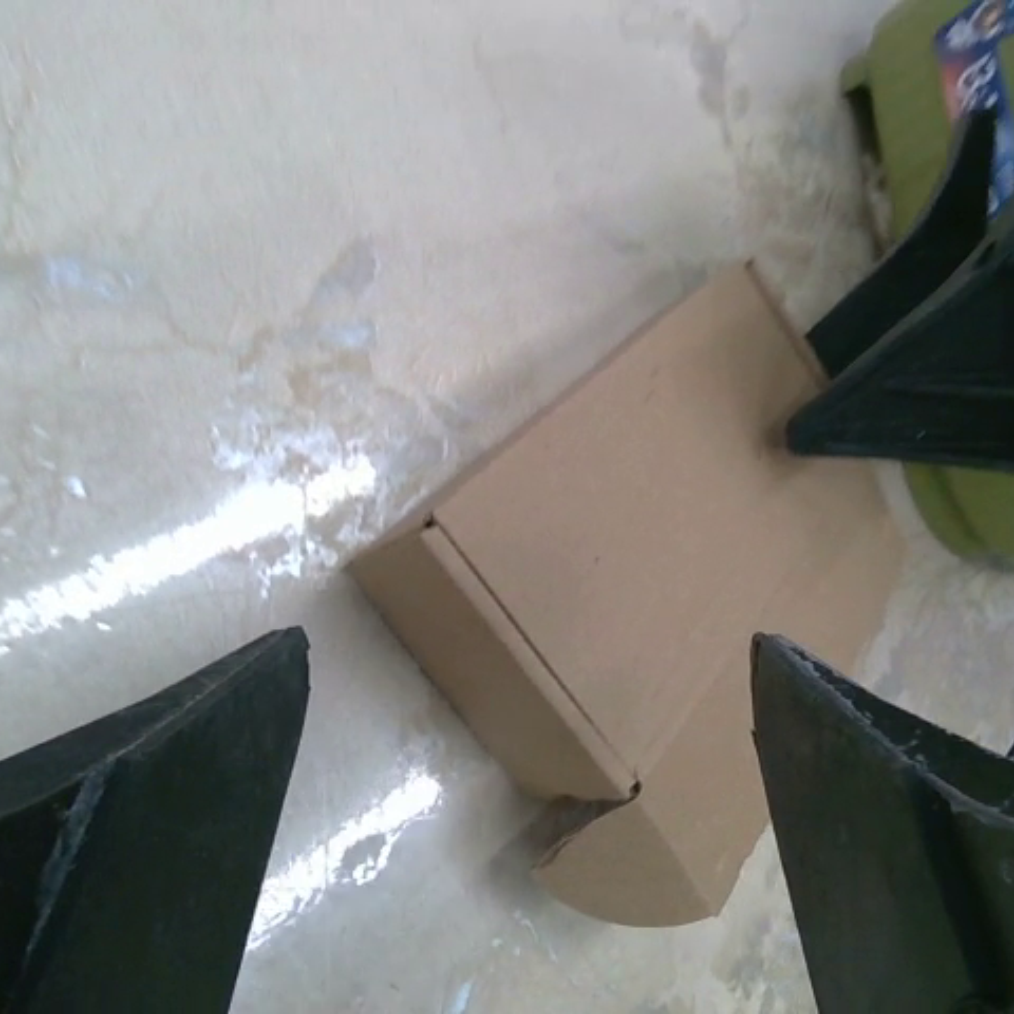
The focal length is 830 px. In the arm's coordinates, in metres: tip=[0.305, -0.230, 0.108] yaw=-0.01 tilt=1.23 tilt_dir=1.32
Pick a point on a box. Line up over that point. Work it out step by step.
Box: pixel (584, 590)
Going straight down, the gripper lands at: (331, 697)
Offset right in the image ≈ 0.049 m
Offset up in the image ≈ 0.027 m
Image right, in the arm's axes = (cos(yaw), sin(yaw)) = (cos(-0.01), sin(-0.01)) = (1.000, -0.010)
Image up, in the arm's axes = (-sin(yaw), cos(yaw)) = (0.010, 1.000)
Move = offset right × image right + offset up × image up = 0.049 × (1.000, -0.010) + 0.027 × (0.010, 1.000) = (0.049, 0.027) m
Target = tip + move = (0.305, -0.230) + (0.049, 0.027) = (0.354, -0.203) m
Distance to move = √(0.049² + 0.027²) = 0.056 m
Already lined up (within 0.02 m)? 0.056 ≥ 0.02, so no
